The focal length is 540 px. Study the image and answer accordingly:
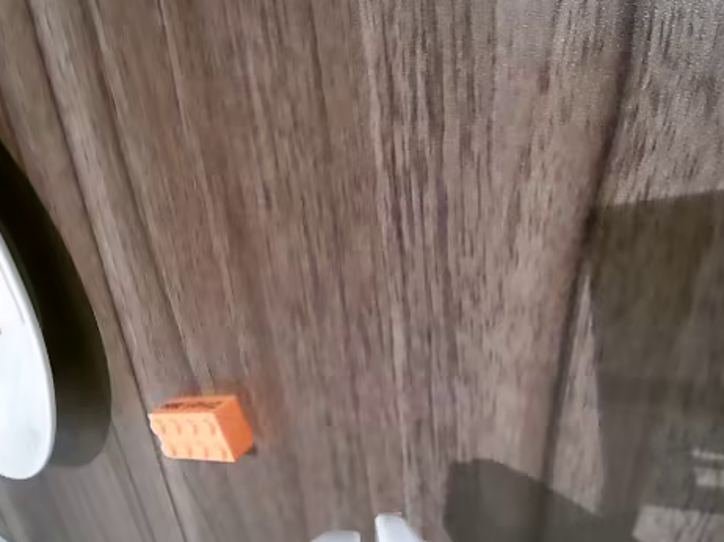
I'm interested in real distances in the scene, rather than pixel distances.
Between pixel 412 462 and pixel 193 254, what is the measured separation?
83mm

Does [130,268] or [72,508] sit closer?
[130,268]

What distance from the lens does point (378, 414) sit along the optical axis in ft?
0.446

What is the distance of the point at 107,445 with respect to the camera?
0.217 metres

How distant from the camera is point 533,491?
120 millimetres

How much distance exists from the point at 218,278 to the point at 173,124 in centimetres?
4.1

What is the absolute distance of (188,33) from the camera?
129 mm

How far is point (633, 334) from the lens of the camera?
0.100 m

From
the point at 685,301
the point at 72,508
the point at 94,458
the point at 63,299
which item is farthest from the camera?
the point at 72,508

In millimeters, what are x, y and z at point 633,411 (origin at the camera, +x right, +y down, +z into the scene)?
(50, 26, 104)

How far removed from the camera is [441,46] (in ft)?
0.334

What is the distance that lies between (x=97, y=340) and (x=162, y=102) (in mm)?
98

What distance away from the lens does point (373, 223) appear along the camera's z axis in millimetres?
120

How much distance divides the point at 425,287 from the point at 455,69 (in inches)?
1.64

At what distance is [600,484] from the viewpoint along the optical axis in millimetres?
111

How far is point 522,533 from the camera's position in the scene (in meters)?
0.125

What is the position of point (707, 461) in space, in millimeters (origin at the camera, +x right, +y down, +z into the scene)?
(61, 34, 100)

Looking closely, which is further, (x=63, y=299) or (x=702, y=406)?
(x=63, y=299)

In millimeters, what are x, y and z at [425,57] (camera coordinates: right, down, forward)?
(11, -38, 104)

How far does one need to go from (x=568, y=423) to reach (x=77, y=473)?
9.09 inches

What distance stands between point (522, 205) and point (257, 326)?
0.255ft

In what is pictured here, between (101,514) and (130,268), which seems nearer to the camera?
(130,268)

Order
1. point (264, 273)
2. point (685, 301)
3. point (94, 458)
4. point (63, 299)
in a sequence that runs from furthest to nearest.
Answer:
1. point (94, 458)
2. point (63, 299)
3. point (264, 273)
4. point (685, 301)
